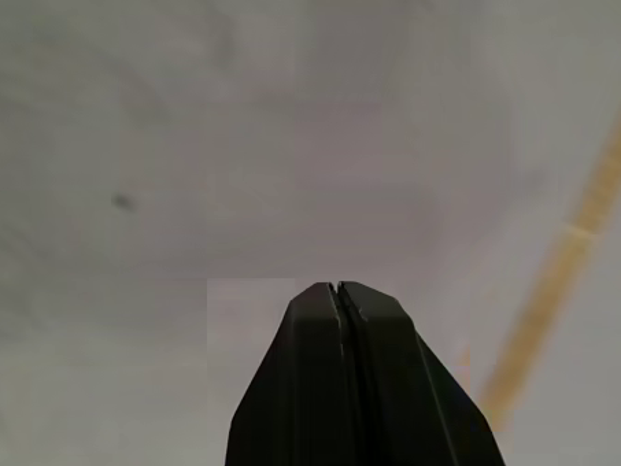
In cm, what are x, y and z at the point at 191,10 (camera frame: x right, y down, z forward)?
(-2.8, -5.3, 12.9)

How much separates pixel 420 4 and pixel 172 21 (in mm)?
70

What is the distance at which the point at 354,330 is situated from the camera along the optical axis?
0.249ft

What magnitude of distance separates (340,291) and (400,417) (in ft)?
0.102

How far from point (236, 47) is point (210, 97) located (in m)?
0.014

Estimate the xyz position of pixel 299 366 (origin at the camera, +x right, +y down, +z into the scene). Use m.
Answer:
(-0.001, 0.017, 0.069)

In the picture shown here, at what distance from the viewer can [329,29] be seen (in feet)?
0.478

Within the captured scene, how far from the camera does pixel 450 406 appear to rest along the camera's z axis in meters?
0.065

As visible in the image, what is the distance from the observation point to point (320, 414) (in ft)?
0.208

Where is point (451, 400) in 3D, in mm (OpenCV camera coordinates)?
(17, 21, 66)

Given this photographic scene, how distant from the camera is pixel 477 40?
16.6cm

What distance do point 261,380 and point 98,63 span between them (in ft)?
0.289

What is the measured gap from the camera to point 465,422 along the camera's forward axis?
0.064 metres

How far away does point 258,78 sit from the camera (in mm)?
142

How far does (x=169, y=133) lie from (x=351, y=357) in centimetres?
8.6

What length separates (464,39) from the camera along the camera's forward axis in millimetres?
164

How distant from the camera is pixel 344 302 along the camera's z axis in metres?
0.085
